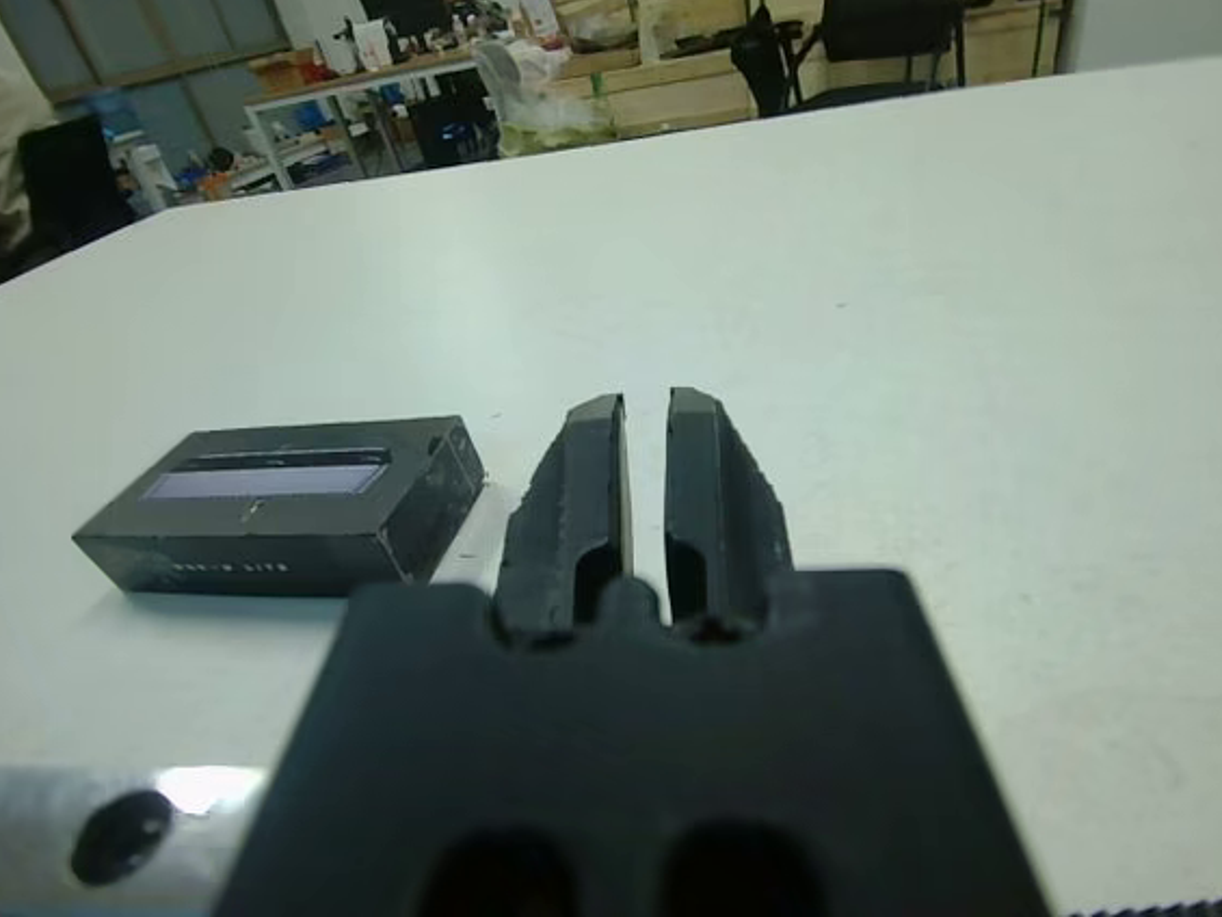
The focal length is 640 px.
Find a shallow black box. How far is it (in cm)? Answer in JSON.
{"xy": [334, 507], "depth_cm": 18.5}
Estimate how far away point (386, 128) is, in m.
3.839
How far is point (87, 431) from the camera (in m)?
0.316
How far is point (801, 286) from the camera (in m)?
0.301
